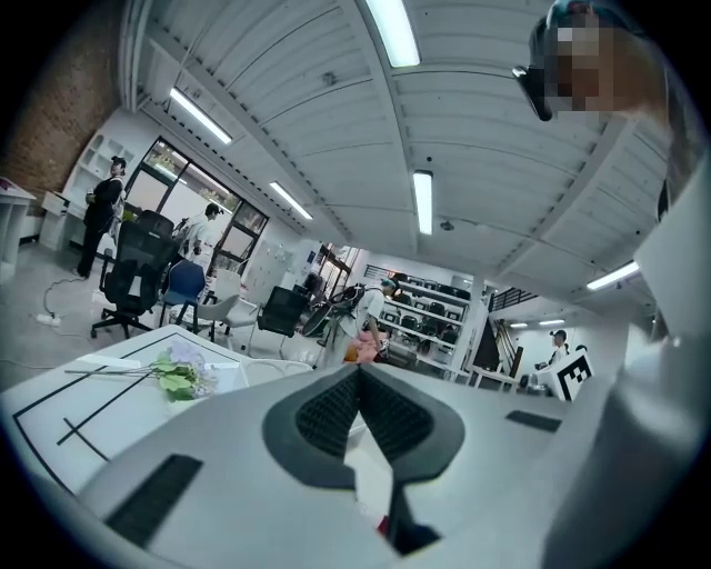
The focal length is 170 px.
(1) I want to know how far the spot at pixel (440, 136) is from the camera. Report lengths in m. Return JSON.
Solution: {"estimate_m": 1.23}
(2) How far back from the lens is the spot at pixel (234, 335) (m)? Return JSON.
Solution: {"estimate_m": 2.00}
(3) In terms of distance to the camera, which is greater: the spot at pixel (360, 437) or the spot at pixel (467, 250)? Return JSON.
Solution: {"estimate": "spot at pixel (467, 250)"}
(4) distance from camera to the spot at pixel (260, 266) (m)? Return JSON.
Solution: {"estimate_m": 3.84}
(5) please estimate depth for the spot at pixel (222, 217)
Report lengths in m. Return JSON.
Solution: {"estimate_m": 3.04}
(6) Depth reading at the spot at pixel (340, 335) (m)? Return JSON.
Solution: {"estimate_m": 1.71}
(7) What's the as-the-crow-flies distance from the spot at pixel (360, 437) to the spot at pixel (467, 250) (m)? Return JSON.
Solution: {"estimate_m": 3.64}
